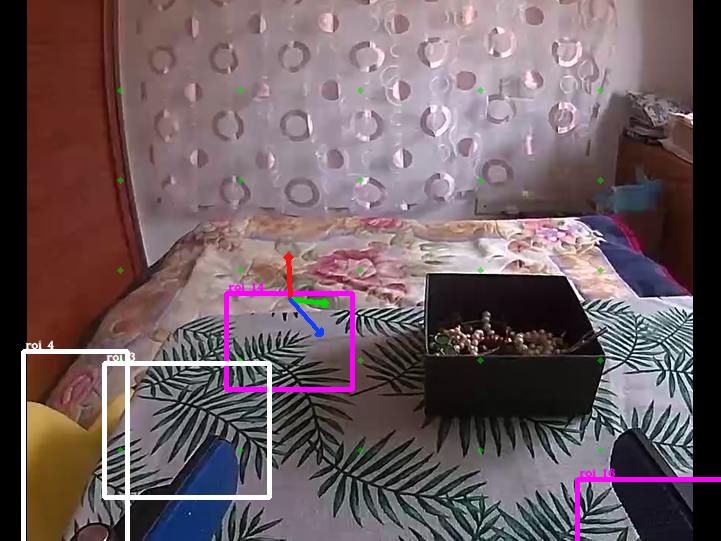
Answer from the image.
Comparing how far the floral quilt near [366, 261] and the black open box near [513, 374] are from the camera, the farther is the floral quilt.
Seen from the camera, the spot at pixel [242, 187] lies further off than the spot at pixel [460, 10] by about 0.3 m.
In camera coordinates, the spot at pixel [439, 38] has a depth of 1.9 m.
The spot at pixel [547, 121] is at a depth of 2.0 m.
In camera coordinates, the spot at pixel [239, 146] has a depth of 2.1 m.
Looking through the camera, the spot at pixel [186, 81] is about 2.0 m away.
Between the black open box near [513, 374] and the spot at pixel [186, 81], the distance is 2.2 m.
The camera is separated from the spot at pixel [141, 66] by 1.9 m.
